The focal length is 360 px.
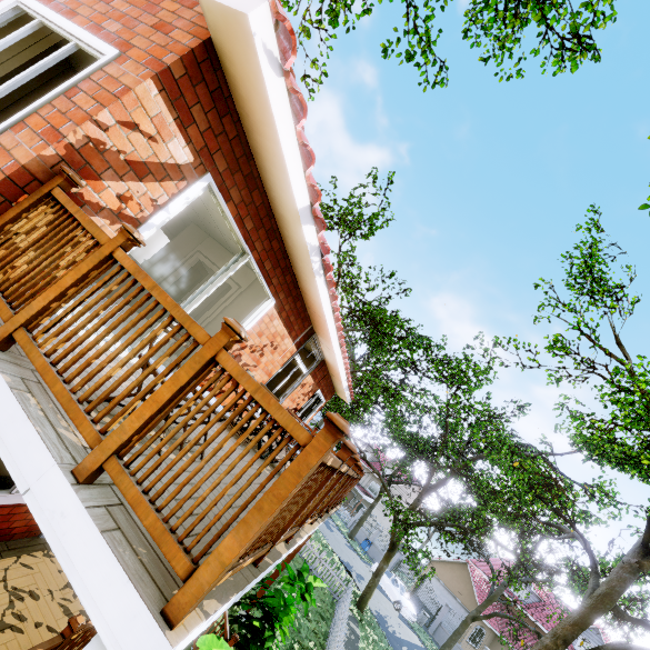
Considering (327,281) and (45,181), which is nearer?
(45,181)

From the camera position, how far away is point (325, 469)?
7.68ft

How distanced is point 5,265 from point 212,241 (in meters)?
7.55

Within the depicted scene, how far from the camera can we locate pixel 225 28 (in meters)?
2.76

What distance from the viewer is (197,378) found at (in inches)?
77.6

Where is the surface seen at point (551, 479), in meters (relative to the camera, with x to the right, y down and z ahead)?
(7.40, 5.05, 11.74)

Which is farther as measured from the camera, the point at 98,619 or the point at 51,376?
the point at 51,376

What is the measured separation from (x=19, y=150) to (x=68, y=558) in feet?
9.22

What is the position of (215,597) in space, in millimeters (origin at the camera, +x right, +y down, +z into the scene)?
(-585, 1443, 1893)

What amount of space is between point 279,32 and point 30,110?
7.01 feet

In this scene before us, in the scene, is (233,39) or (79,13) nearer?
(233,39)

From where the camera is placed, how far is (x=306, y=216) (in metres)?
4.48

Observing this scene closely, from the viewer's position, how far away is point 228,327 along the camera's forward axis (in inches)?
78.3

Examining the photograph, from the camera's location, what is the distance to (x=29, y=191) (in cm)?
268

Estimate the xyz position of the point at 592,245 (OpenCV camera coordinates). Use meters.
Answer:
(8.73, -2.62, 11.66)

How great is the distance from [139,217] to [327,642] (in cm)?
1495

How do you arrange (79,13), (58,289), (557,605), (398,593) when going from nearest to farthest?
(58,289) → (79,13) → (398,593) → (557,605)

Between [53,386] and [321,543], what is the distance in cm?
2505

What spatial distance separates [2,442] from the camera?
1.83 meters

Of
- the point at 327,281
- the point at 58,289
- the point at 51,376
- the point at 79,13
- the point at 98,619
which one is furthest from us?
the point at 327,281

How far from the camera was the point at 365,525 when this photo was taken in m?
44.3

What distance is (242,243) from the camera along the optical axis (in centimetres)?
488

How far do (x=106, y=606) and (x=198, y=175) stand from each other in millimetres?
3542
